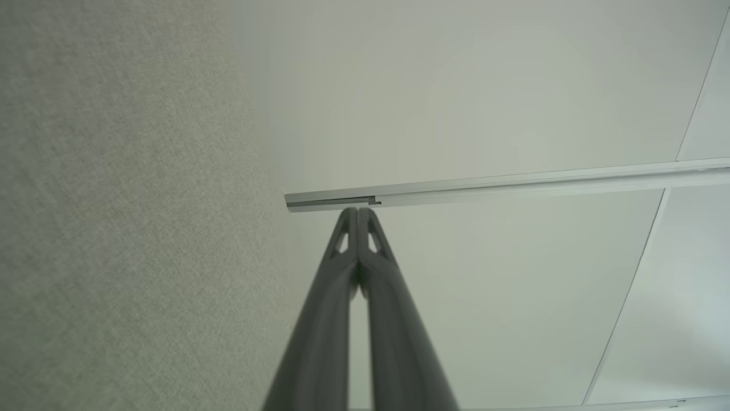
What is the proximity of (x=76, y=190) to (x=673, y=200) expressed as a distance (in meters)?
1.03

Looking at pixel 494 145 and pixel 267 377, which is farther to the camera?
pixel 494 145

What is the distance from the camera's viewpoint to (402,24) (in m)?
0.56

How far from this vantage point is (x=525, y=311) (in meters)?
0.83

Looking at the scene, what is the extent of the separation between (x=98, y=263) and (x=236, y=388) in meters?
0.17

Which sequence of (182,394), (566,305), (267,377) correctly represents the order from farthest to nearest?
(566,305)
(267,377)
(182,394)

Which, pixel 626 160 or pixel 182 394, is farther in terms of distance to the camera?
pixel 626 160

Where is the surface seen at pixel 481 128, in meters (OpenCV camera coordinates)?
(0.268, -0.153, 0.649)

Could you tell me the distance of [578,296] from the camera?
2.599 feet

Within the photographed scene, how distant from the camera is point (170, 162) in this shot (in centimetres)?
20.2

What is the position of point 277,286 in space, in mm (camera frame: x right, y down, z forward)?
(-114, 119, 361)

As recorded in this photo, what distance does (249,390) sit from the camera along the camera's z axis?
0.869 feet

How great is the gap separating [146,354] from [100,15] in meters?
0.21

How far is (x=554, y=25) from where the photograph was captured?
540 mm

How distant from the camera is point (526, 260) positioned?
781mm

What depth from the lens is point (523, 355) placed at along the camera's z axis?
89.9 cm

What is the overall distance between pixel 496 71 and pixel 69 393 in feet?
2.37

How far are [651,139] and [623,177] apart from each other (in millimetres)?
101

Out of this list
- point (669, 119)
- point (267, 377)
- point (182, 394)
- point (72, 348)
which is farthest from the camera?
point (669, 119)

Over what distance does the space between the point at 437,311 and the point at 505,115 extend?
23.28 inches

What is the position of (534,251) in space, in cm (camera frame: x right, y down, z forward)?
(46.5, 15.6, 76.7)

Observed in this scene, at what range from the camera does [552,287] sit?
0.79 metres

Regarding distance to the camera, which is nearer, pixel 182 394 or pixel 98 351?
pixel 98 351
